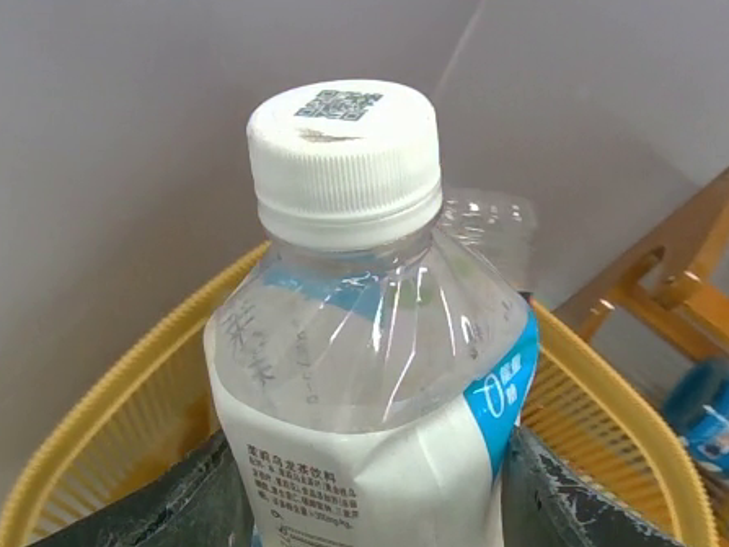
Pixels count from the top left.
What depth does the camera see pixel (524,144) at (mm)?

567 millimeters

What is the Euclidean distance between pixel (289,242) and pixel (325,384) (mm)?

24 millimeters

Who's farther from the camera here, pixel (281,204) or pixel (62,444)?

pixel (62,444)

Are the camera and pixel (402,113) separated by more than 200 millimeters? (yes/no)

no

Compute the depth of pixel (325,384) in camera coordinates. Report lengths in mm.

118 millimeters

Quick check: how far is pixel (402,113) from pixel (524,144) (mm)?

477 millimeters

